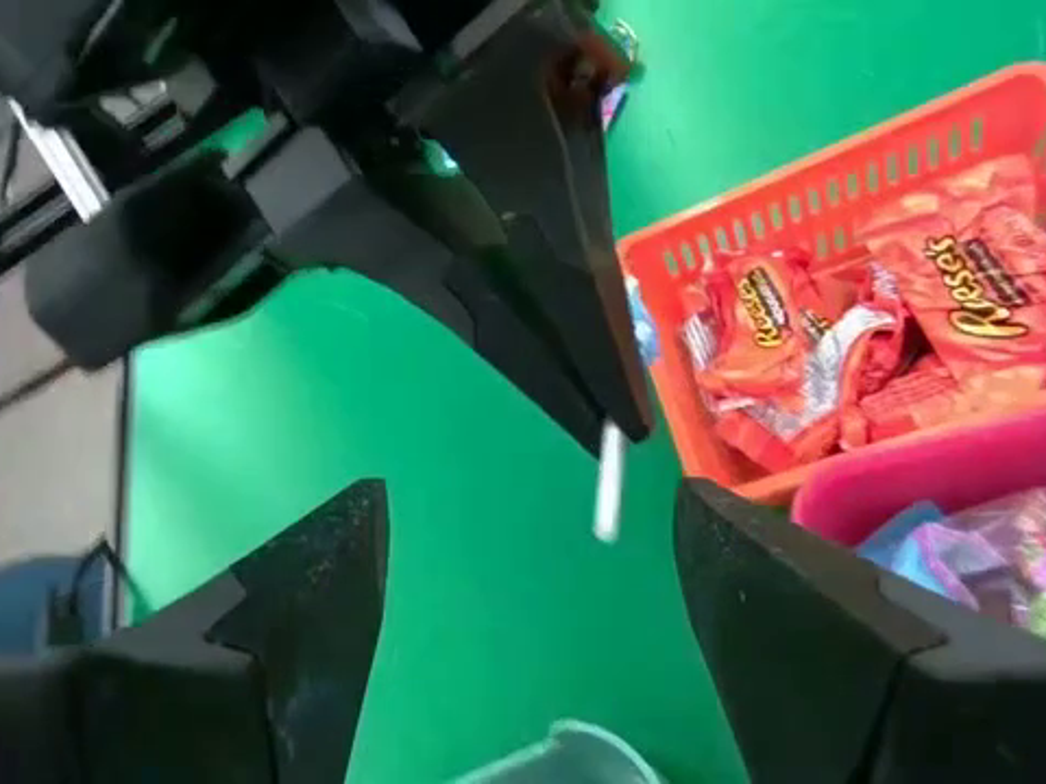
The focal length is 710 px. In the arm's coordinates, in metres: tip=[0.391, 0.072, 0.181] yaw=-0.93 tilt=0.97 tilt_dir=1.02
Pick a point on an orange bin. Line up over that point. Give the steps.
Orange bin: pixel (909, 284)
Spot straight below the gripper: (747, 667)
Offset right in the picture ≈ 0.081 m
Offset up in the picture ≈ 0.115 m
Picture right, in the arm's axes = (cos(yaw), sin(yaw)) = (cos(-0.93), sin(-0.93)) = (0.598, -0.802)
Picture up, in the arm's axes = (-sin(yaw), cos(yaw)) = (0.802, 0.598)
Move = offset right × picture right + offset up × picture up = 0.081 × (0.598, -0.802) + 0.115 × (0.802, 0.598) = (0.141, 0.004) m
Target = tip + move = (0.391, 0.072) + (0.141, 0.004) = (0.532, 0.076) m
Length of the move = √(0.141² + 0.004²) = 0.141 m
Lined up before moving (within 0.02 m)? 0.141 ≥ 0.02, so no
